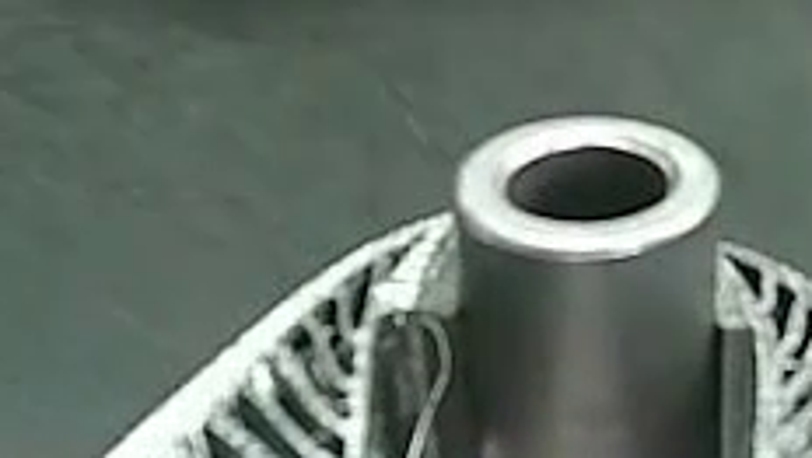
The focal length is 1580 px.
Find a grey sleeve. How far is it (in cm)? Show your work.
Pixel: (579, 449)
Edge pixels: (453, 384), (722, 384)
Size in pixels = 722 - 453 = 269 px
Actual size: about 2.1 cm
Depth = focal length * actual size / size in pixels = 1580 * 2.1 / 269 = 12.3 cm
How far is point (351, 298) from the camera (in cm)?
12.2
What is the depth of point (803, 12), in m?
0.372
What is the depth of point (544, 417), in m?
0.120
